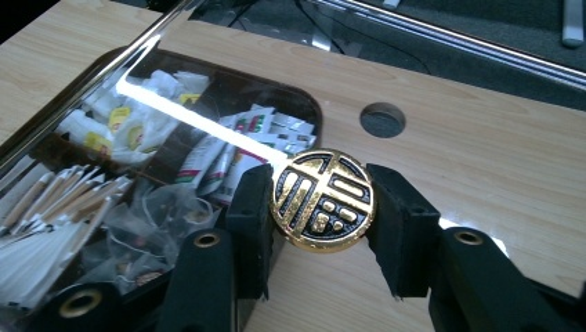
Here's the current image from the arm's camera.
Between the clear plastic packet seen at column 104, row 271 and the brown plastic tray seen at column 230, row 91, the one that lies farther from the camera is the brown plastic tray.
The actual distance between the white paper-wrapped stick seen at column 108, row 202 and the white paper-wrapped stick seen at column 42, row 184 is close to 84 millimetres.
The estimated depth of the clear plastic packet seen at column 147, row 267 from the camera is 214 millimetres.
